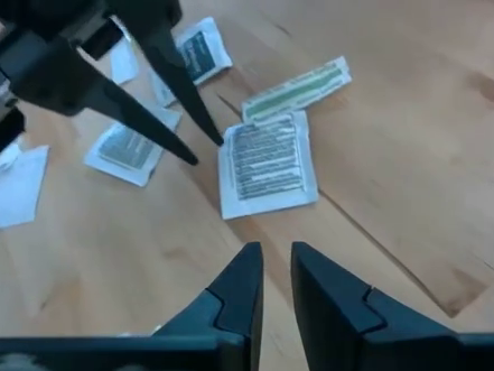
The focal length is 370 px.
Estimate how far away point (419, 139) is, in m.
0.160
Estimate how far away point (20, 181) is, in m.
0.271
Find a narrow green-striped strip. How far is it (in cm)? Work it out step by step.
Pixel: (297, 91)
Edge pixels: (242, 118), (349, 69)
Span in pixels = √((349 − 242)² + (118 − 69)²) = 118 px
Physical span ≈ 6.2 cm
Distance from the camera = focal length × physical span / span in pixels = 370 × 6.2 / 118 = 19.4 cm
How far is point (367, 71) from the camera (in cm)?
18.3
